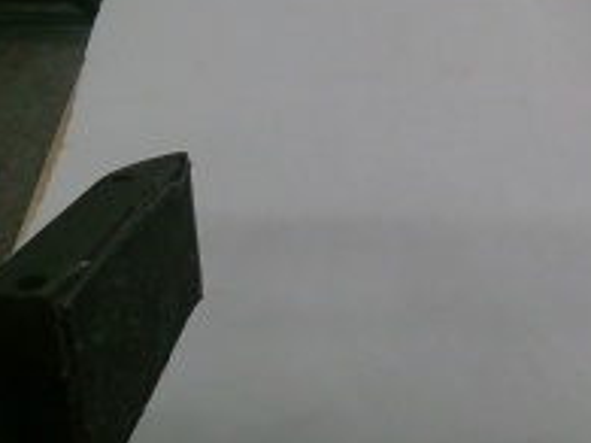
Operator: between pixel [62, 1] and pixel [165, 408] which is further from camera
Robot: pixel [62, 1]
Operator: Estimate the camera's range to pixel [10, 113]. I need it in centimetres.
Robot: ~136 centimeters
Operator: how far away is pixel [453, 304] from pixel [10, 113]
I need it in centimetres.
Robot: ~136 centimeters
Operator: In this picture, how far from the camera is pixel [371, 147], in centimetres?
Robot: ~19 centimeters
Operator: Is pixel [471, 37] at less than 10 centimeters from the camera?
Robot: no
Operator: How far away does pixel [568, 210] sit from the point where this was shot, in centimetres?
Robot: ~17 centimeters
Operator: From this vantage point, how far off is pixel [453, 304], in centimetres?
Robot: ~15 centimeters
